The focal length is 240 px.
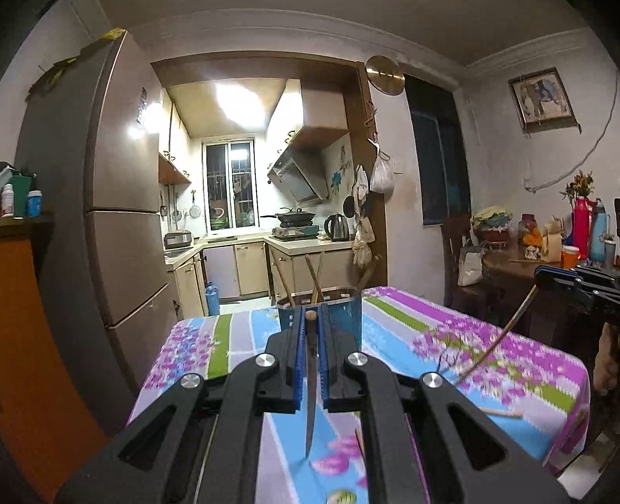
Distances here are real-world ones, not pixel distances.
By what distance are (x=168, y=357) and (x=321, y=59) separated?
5.826 feet

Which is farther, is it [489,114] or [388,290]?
[489,114]

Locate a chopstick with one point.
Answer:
(309, 392)

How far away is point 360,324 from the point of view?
42.3 centimetres

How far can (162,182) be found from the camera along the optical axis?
2548 mm

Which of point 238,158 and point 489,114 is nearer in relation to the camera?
point 489,114

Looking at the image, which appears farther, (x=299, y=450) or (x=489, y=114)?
(x=489, y=114)

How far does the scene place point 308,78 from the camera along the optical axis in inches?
57.58

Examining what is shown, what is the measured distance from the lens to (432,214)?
1.721m

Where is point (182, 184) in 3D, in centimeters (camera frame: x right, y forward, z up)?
(-177.2, 292.7, 94.3)

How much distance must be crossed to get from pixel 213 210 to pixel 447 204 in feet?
9.709

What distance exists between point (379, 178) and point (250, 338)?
1222 mm

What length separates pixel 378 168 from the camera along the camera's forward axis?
1404 mm

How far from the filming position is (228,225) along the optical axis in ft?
11.076

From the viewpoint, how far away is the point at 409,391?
6.4 centimetres

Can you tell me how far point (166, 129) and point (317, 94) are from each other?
133.1cm

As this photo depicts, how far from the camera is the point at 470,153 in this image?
1847 mm

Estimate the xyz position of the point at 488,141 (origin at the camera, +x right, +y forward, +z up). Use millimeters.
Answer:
(1732, 1688, 1086)
